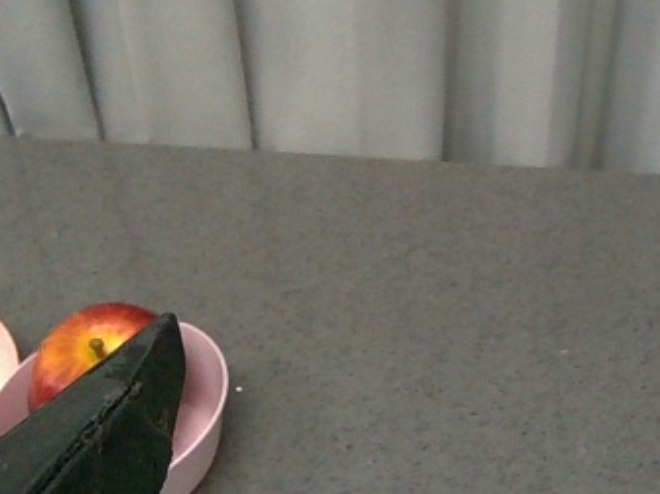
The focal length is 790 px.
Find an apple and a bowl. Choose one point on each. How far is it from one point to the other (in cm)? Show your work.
Apple: pixel (95, 331), depth ≈ 37.9 cm
Bowl: pixel (196, 439), depth ≈ 38.2 cm
Gap across the image ≈ 7.2 cm
Depth gap = 38.2 − 37.9 = 0.3 cm
Straight-line distance = √(gap across the image² + depth gap²) = √(7.2² + 0.3²) = 7.2 cm
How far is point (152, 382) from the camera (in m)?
0.089
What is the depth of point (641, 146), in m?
0.723
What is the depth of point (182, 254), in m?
0.587
